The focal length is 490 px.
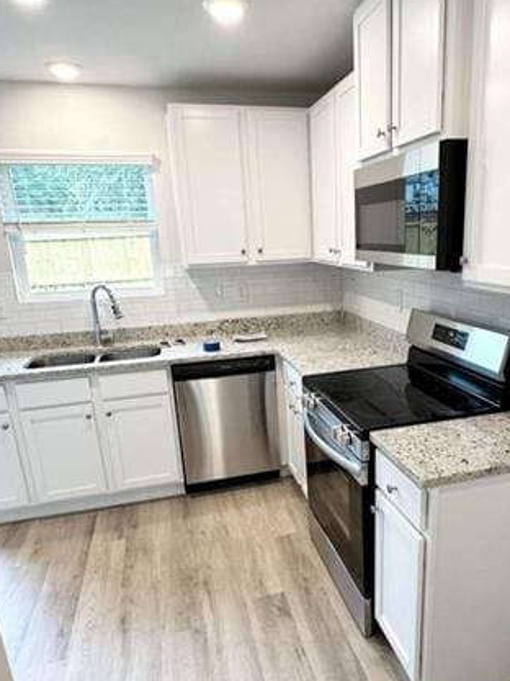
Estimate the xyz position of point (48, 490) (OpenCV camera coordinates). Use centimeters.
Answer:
(-121, 92, 306)

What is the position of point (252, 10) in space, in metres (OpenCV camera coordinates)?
(0.02, -1.38, 2.24)

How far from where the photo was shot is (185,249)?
325 cm

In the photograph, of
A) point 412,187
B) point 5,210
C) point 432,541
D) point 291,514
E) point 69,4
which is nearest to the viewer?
point 432,541

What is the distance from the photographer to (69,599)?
2355 mm

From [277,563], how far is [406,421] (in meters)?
1.19

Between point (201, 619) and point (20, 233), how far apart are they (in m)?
2.57

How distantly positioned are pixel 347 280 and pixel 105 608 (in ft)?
8.36

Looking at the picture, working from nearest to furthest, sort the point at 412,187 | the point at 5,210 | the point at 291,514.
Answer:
the point at 412,187 → the point at 291,514 → the point at 5,210

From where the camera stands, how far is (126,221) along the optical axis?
11.4 feet

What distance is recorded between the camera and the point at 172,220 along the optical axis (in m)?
3.49

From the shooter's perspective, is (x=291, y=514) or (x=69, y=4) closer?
(x=69, y=4)

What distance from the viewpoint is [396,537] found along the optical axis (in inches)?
61.4

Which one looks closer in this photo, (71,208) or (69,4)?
(69,4)

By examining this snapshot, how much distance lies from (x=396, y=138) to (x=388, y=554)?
155cm

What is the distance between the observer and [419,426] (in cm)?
167

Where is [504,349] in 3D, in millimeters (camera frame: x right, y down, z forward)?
(943, 40, 1737)

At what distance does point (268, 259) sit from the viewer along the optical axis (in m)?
3.32

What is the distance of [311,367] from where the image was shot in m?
2.60

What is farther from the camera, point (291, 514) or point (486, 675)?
point (291, 514)

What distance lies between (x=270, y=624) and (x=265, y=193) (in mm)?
2471

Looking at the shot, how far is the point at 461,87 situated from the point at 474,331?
0.88 m

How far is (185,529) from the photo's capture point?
2834 mm
